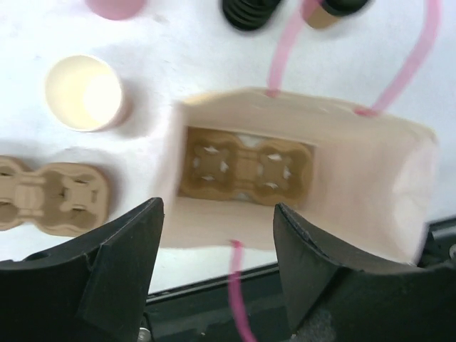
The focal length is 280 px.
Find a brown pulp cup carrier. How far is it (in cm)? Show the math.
Location: (62, 197)
Edges: (49, 233), (56, 163)
Apparent size = sqrt((56 - 49)**2 + (233 - 163)**2) = 70 px
Actual size ~ 10.1 cm
Distance from the camera = focal length * actual size / apparent size = 280 * 10.1 / 70 = 40.4 cm
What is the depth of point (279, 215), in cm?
12.9
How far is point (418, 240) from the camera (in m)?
0.224
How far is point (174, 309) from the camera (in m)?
0.490
